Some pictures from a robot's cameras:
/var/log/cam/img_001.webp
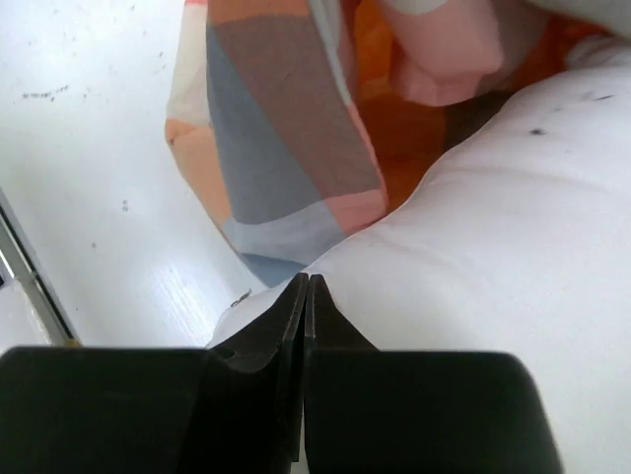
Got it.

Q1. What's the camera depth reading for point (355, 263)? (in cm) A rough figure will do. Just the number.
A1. 16

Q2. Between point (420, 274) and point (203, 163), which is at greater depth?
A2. point (203, 163)

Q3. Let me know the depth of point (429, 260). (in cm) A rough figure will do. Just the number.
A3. 15

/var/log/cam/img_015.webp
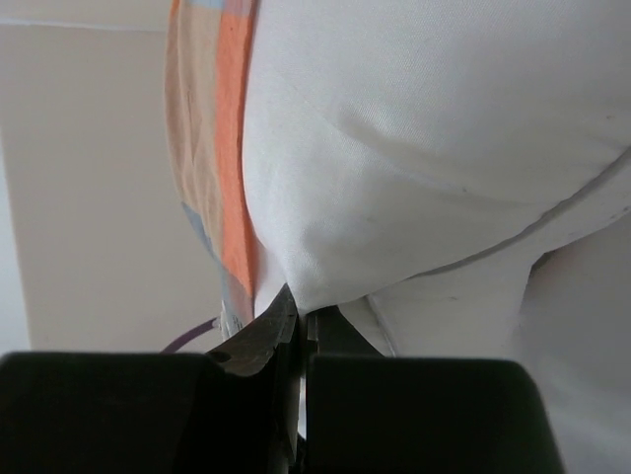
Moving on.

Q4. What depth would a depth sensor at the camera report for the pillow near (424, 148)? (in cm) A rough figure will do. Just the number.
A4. 11

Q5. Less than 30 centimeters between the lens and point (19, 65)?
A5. No

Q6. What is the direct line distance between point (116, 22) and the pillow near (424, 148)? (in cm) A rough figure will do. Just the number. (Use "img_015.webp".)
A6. 86

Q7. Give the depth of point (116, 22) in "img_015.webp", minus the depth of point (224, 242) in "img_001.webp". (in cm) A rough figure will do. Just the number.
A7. 44

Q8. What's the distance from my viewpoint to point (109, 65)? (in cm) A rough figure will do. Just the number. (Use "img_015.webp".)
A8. 79

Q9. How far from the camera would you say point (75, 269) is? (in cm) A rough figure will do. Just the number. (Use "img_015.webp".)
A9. 78

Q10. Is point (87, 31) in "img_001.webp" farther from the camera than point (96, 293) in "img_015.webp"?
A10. No

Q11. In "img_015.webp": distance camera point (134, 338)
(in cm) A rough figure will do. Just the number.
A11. 82

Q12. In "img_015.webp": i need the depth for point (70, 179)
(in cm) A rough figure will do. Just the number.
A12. 77

